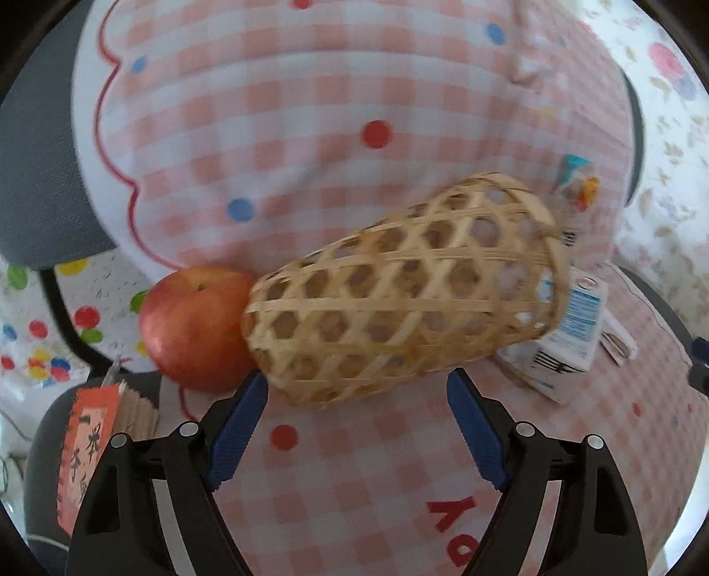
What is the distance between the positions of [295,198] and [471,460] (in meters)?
0.16

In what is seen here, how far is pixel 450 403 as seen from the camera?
10.6cm

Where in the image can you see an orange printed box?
[89, 443]

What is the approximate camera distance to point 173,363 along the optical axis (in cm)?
11.3

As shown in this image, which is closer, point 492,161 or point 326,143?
point 326,143

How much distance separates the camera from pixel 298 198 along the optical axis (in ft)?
0.43

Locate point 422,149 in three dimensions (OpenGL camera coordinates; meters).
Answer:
(0.033, 0.078, -0.121)

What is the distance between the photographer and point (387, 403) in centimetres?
14.1

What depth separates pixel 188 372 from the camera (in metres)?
0.12

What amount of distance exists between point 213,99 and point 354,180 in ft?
0.27

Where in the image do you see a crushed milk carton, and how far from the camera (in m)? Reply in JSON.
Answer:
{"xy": [571, 328], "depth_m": 0.138}

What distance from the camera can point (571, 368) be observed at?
11.8cm

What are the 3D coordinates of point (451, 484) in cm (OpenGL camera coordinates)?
(4.6, -8.9, -10.6)

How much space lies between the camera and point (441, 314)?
0.302 ft

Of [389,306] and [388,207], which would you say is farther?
[388,207]

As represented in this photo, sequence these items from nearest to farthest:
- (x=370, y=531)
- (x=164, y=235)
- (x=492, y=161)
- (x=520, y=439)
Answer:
1. (x=520, y=439)
2. (x=370, y=531)
3. (x=164, y=235)
4. (x=492, y=161)

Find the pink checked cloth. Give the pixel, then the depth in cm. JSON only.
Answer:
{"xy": [310, 111], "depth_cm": 9.9}

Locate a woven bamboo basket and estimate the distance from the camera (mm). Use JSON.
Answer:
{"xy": [399, 293], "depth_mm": 93}

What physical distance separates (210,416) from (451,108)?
17.0 centimetres

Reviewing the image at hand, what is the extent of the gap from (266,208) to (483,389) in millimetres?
157

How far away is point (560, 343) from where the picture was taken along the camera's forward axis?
0.429 ft

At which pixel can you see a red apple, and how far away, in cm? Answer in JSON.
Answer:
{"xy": [195, 328], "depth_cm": 11.3}
